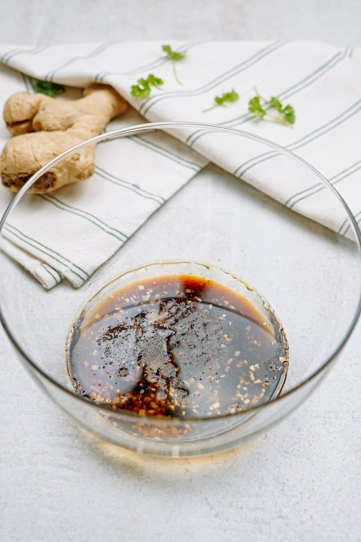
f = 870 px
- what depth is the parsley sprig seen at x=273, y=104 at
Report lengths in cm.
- about 66.5 centimeters
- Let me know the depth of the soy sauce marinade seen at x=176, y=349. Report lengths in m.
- about 0.556 meters
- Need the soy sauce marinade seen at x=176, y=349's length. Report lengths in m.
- about 0.139 meters
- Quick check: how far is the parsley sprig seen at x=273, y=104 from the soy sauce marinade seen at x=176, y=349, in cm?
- about 22.1 centimeters
